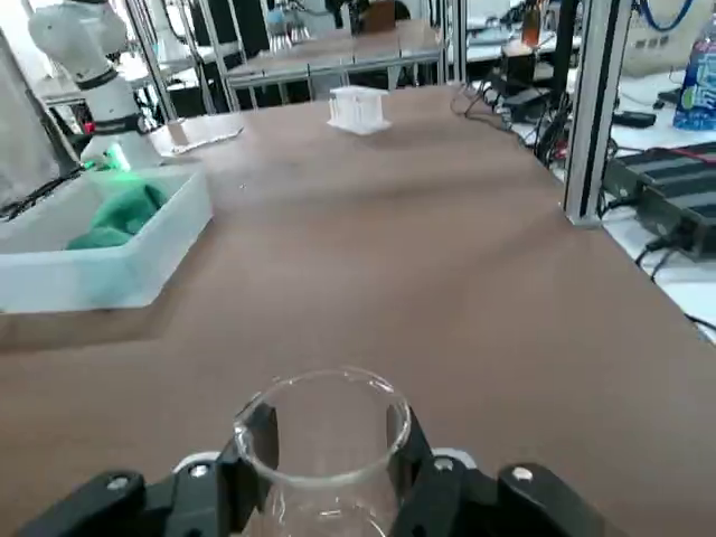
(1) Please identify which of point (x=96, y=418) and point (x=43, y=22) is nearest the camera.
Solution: point (x=96, y=418)
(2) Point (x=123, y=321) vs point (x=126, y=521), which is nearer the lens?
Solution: point (x=126, y=521)
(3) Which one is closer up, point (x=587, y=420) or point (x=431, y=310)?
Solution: point (x=587, y=420)
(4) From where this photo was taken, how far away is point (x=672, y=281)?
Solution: roughly 50.7 cm
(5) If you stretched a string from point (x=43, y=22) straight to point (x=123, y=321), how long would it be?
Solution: roughly 76.6 cm
